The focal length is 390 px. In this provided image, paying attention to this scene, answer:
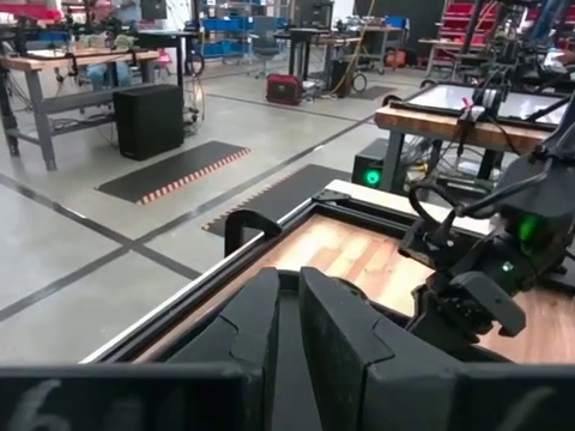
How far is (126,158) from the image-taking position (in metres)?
3.334

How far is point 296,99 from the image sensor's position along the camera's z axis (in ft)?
17.043

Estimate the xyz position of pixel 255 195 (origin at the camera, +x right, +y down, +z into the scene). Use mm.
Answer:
(-237, -143, 2810)

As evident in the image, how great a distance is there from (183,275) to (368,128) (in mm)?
3176

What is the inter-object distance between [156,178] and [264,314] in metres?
3.102

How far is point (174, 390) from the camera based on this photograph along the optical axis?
0.034 m

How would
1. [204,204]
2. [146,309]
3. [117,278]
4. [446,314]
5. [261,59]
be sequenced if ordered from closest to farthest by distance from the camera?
[446,314] → [146,309] → [117,278] → [204,204] → [261,59]

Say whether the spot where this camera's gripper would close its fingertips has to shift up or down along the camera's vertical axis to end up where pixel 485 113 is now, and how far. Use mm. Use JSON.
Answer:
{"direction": "up", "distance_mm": 409}

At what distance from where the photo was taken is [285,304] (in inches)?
20.31

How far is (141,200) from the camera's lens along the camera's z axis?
2.635 m

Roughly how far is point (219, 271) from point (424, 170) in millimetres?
2200

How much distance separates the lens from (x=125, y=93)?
311.5cm

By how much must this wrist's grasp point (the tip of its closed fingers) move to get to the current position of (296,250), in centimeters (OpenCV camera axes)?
(1.2, 3.8, 52.8)

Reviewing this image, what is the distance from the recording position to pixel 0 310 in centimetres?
159.4

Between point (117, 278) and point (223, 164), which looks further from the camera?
point (223, 164)

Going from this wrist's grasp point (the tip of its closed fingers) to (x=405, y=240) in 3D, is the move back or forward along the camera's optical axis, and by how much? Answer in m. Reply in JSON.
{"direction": "forward", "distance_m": 0.300}

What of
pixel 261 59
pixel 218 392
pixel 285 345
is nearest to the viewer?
pixel 218 392

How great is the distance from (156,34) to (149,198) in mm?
1890

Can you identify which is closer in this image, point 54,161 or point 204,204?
point 204,204

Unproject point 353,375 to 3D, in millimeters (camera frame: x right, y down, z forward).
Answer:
(11, 26, 65)

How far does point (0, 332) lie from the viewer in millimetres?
1487

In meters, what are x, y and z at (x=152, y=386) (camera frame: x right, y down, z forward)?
(-0.012, 0.015, 0.034)

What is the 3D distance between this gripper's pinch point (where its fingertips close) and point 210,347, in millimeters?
51

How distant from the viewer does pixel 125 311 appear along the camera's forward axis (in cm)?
165.7

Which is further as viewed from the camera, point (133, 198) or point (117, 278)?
point (133, 198)

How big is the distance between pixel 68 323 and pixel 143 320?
1396 mm

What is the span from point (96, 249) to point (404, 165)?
5.509ft
